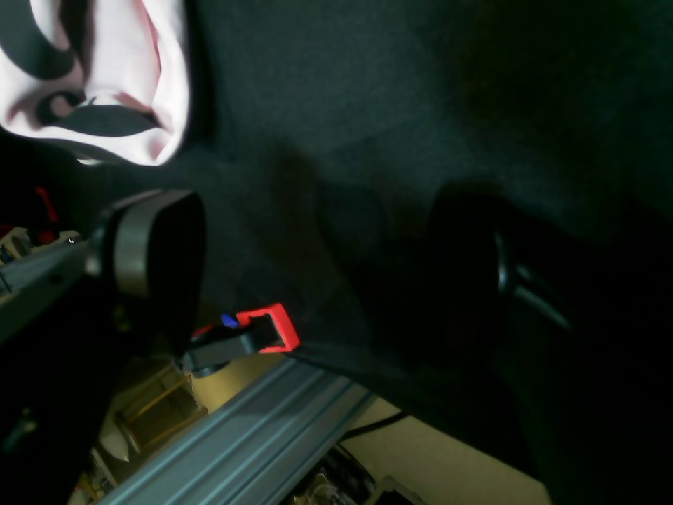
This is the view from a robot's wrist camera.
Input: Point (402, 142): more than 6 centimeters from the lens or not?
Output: Yes.
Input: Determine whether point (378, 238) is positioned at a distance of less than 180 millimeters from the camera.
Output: Yes.
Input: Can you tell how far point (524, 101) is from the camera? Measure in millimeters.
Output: 94 millimeters.
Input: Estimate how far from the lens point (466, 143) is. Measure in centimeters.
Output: 10.7 centimeters.
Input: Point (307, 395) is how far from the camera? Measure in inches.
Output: 11.7 inches.
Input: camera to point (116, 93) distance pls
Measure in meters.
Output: 0.189 meters.
